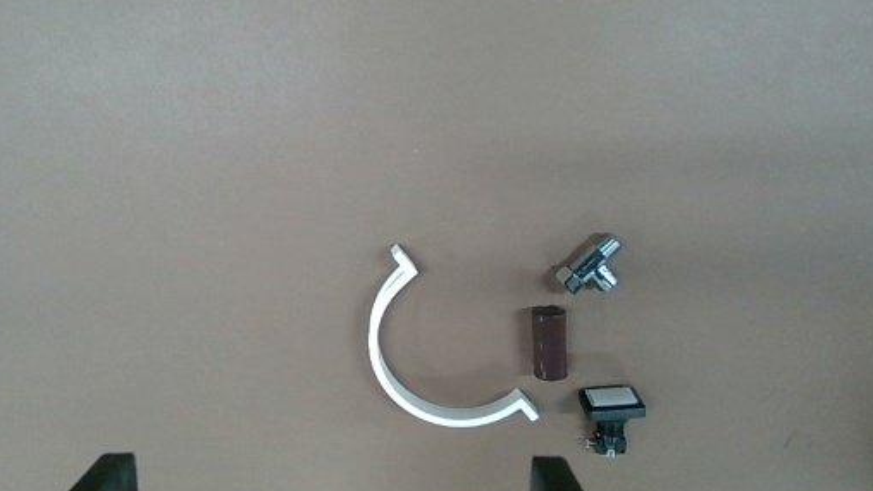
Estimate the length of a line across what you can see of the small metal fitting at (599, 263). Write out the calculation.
Physical size ≈ 5.8 cm
Opposite edges: (572, 292), (620, 243)
Apparent size = √((620 − 572)² + (292 − 243)²) = 69 px
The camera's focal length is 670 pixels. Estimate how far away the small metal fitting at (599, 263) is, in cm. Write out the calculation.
Distance = focal length × physical size / apparent size = 670 × 5.8 / 69 = 56.3 cm
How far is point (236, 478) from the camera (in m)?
0.639
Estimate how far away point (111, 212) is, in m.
0.588
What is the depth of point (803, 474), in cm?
62.4
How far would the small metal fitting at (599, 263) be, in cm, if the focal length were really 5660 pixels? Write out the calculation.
Distance = focal length × physical size / apparent size = 5660 × 5.8 / 69 = 475.8 cm
